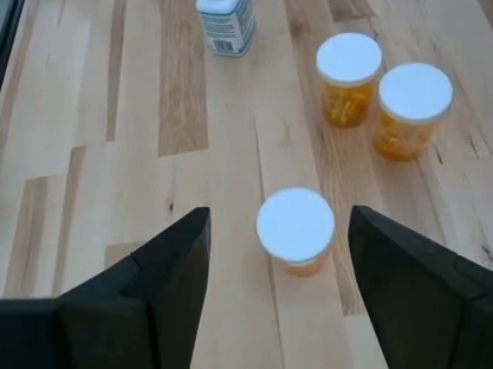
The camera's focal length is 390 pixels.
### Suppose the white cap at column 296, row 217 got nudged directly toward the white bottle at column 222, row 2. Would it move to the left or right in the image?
left

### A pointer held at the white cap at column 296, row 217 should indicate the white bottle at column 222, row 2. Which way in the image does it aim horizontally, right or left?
left

